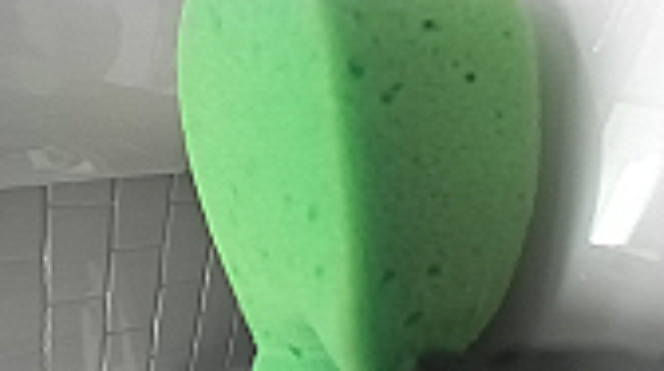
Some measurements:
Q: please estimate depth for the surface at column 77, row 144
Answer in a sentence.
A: From where the picture was taken, the surface at column 77, row 144 is about 31.5 centimeters away.
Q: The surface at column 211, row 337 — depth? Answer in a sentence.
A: The z-distance from the camera to the surface at column 211, row 337 is 74.1 centimeters.
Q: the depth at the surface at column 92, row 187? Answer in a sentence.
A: From where the picture was taken, the surface at column 92, row 187 is about 49.6 centimeters away.
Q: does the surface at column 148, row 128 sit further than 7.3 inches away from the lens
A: Yes
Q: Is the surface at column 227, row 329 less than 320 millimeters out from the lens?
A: No
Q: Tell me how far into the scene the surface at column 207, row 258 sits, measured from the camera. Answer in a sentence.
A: From the lens, the surface at column 207, row 258 is about 66.2 centimeters away.
